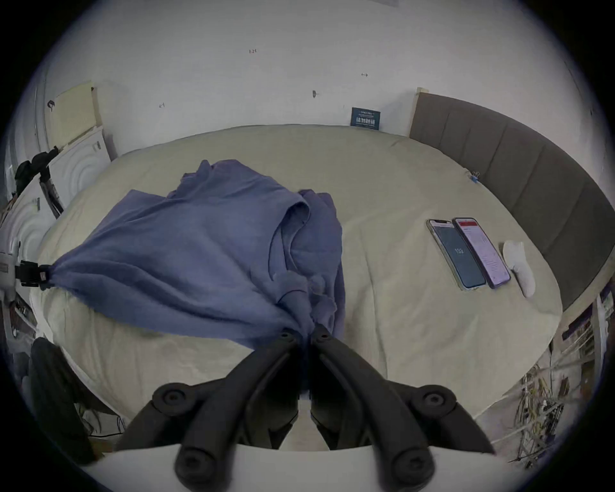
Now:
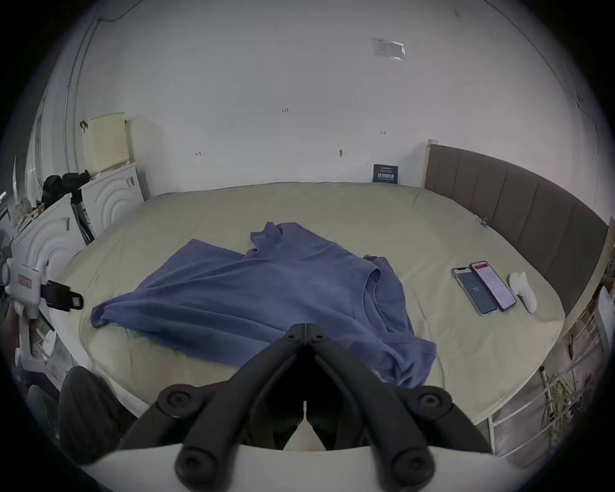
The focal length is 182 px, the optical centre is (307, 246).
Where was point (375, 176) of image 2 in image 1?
[353, 120]
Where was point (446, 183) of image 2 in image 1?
[433, 133]
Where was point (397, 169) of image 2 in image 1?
[379, 115]
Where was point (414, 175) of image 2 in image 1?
[399, 124]
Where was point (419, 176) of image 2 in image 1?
[405, 125]
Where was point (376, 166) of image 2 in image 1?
[354, 110]
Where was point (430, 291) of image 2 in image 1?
[389, 244]
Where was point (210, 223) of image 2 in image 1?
[155, 171]
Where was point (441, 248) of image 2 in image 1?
[416, 194]
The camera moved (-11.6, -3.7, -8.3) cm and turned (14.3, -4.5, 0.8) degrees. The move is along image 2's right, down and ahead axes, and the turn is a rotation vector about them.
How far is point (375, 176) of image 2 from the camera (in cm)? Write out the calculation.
Same point in image 1: (353, 120)
Lens distortion: too large to triangulate
Estimated depth ≈ 110.7 cm
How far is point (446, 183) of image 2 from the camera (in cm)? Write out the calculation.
Same point in image 1: (433, 133)
Lens distortion: too large to triangulate
Estimated depth ≈ 76.9 cm
